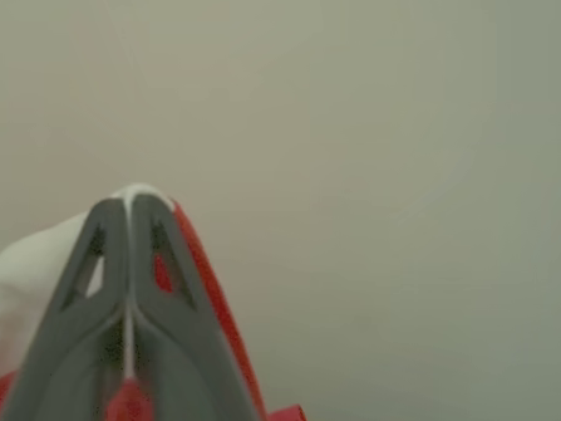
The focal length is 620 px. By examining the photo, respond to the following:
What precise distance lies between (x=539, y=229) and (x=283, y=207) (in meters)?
0.143

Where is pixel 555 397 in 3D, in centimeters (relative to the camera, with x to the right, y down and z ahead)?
(16.5, 11.5, 41.6)

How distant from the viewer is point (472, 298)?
1.307 feet

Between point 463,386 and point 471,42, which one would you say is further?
point 463,386

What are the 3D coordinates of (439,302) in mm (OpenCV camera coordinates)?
(94, 56, 402)

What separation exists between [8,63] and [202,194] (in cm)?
15.6

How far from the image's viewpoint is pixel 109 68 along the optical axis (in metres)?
0.372

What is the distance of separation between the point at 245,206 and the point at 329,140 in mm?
67

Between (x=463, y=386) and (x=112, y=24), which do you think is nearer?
(x=112, y=24)

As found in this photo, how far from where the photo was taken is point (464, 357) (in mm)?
413

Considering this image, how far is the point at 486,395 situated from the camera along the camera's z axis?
1.379 feet

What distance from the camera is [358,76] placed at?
360 mm

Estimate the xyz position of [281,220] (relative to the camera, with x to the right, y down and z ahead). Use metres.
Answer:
(-0.001, 0.006, 0.395)

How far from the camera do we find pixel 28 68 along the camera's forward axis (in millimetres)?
377

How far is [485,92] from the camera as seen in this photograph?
1.169 feet

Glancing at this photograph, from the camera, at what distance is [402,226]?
0.388m

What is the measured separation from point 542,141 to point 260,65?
0.158 metres

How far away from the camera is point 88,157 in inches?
15.51

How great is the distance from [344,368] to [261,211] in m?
0.122
